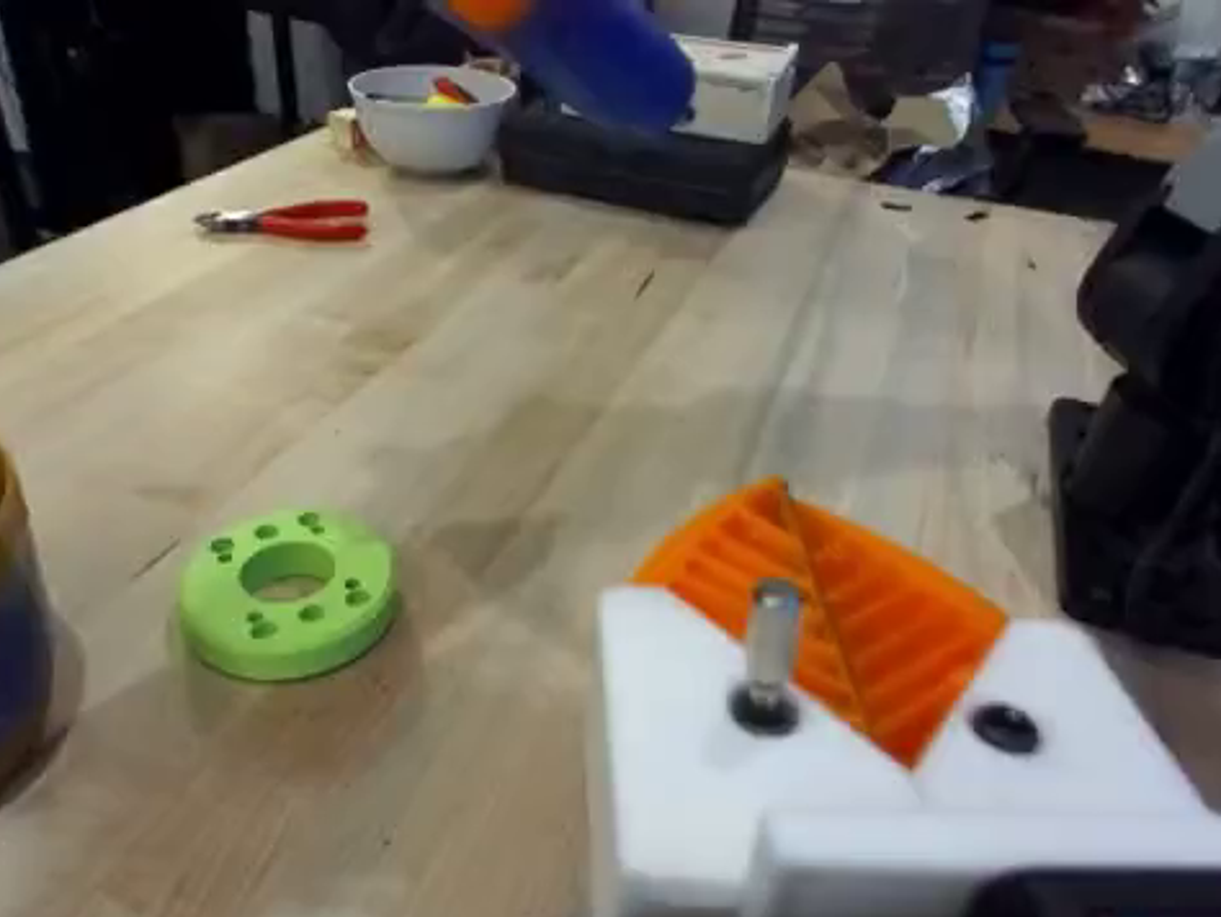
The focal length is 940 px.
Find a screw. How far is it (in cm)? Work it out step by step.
Location: (771, 652)
Edges: (763, 733), (767, 578)
Size in pixels = sqrt((767 - 763)^2 + (733 - 578)^2) = 155 px
Physical size ≈ 1.8 cm
Depth = focal length * physical size / size in pixels = 940 * 1.8 / 155 = 10.9 cm
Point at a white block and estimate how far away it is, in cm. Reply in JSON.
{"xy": [869, 771], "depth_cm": 10.4}
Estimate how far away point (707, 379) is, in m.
0.57
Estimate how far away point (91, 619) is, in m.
0.39
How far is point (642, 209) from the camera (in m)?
0.82
